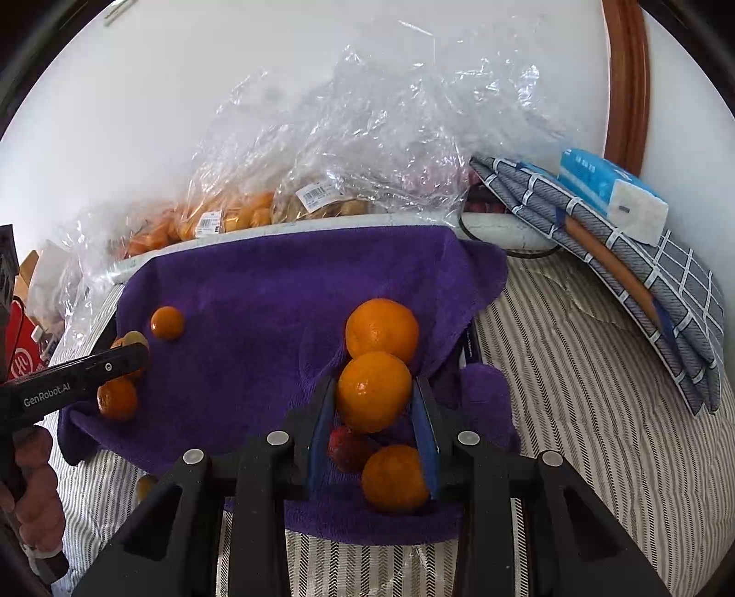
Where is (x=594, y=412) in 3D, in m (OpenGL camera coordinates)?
(0.140, -0.063, -0.129)

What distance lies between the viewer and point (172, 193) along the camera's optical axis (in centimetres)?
35.8

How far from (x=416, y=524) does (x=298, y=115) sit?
39.6cm

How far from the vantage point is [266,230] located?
0.251m

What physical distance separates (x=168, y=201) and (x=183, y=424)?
1.321 feet

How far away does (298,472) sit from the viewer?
0.066 m

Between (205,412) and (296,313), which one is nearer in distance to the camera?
(205,412)

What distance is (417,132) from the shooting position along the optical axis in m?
0.222

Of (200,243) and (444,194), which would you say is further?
(200,243)

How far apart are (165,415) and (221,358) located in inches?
2.56

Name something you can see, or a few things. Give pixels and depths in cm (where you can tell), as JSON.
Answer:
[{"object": "small red fruit", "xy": [347, 448], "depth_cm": 11.9}, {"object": "striped quilt", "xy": [574, 413], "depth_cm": 13.3}, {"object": "folded checked cloth", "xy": [643, 275]}, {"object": "tissue pack", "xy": [610, 197]}]

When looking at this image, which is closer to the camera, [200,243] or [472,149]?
[472,149]

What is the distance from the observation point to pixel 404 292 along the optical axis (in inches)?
7.85

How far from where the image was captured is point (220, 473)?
0.210 feet

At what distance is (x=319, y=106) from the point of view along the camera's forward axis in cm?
27.1

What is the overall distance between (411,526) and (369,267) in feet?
0.601

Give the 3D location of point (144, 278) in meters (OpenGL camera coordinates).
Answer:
(-0.254, 0.038, -0.237)

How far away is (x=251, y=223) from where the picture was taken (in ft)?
0.970
